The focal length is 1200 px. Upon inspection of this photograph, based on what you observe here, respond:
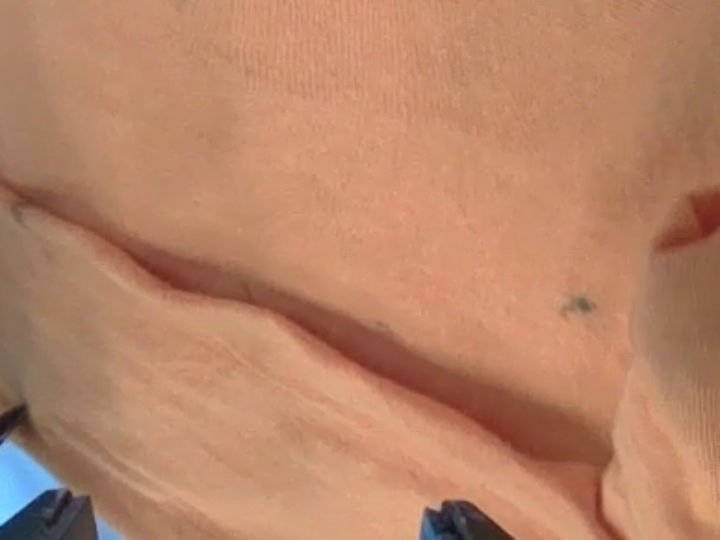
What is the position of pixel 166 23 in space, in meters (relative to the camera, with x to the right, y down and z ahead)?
(-0.039, -0.049, 0.240)

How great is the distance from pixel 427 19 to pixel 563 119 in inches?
1.08

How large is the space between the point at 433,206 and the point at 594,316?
0.114ft

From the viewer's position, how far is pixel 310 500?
0.29 m

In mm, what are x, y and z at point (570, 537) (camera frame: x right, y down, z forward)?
(37, 47, 211)

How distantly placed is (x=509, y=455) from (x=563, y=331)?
2.9 centimetres

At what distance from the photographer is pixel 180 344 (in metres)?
0.30

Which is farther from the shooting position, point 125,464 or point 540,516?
point 125,464

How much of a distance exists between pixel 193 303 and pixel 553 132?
0.13 metres

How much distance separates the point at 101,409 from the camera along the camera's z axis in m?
0.38

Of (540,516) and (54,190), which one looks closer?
(540,516)

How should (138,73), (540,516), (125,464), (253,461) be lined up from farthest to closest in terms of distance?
(125,464) → (253,461) → (138,73) → (540,516)

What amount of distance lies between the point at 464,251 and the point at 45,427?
0.27 metres

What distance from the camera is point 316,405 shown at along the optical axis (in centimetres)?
26.6

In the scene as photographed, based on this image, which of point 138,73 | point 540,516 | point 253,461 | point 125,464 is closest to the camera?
point 540,516

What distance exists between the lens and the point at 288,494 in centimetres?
30.1

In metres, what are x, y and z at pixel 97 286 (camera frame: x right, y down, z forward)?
(-0.074, 0.005, 0.331)

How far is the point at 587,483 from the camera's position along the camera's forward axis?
206mm

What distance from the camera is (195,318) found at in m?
0.28

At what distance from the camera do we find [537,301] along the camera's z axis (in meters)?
0.20

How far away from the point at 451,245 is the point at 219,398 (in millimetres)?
114

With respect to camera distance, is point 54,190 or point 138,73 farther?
point 54,190

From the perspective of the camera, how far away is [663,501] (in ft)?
0.63
